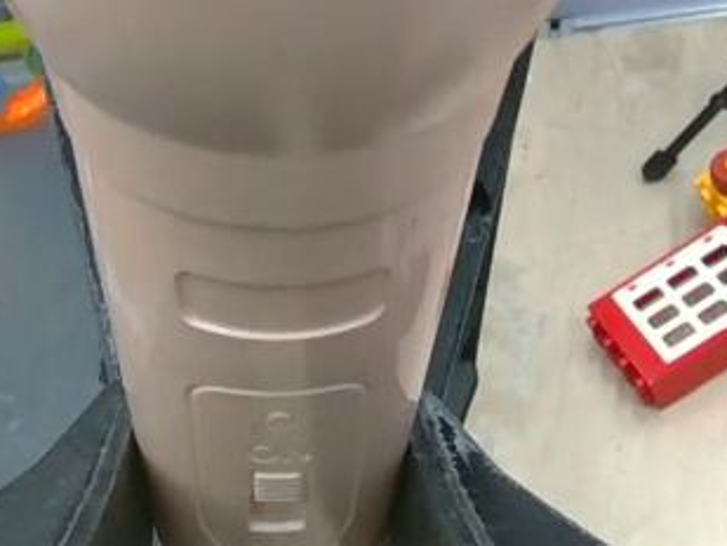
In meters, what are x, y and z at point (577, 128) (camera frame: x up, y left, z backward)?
(0.100, -0.147, -0.724)

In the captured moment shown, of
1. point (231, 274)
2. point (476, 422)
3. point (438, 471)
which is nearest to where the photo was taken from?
point (231, 274)

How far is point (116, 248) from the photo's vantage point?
0.288 ft

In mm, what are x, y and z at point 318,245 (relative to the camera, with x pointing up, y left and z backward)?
(2, 4, -80)

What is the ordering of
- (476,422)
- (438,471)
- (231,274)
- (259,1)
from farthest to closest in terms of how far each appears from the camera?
1. (476,422)
2. (438,471)
3. (231,274)
4. (259,1)

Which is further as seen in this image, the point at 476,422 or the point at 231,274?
the point at 476,422

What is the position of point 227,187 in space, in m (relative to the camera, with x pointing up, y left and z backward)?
(0.006, 0.010, -0.074)

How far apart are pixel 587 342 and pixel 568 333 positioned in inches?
0.51

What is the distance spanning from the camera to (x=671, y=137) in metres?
0.696

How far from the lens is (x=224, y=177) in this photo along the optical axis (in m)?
0.073

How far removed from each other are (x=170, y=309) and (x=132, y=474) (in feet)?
0.107

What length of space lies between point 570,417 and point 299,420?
19.96 inches

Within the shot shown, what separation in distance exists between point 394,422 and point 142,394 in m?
0.027

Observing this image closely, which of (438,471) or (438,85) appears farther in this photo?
(438,471)

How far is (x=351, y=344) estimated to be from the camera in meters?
0.093

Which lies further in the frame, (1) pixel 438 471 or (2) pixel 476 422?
(2) pixel 476 422

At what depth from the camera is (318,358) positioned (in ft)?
0.305

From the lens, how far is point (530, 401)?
0.602m

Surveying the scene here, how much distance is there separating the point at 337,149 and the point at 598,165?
65.0cm

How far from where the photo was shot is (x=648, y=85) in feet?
2.399

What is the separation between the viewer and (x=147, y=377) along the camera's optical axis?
0.102 metres

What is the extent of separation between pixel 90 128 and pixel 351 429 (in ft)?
0.146

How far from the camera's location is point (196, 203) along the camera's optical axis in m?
0.076
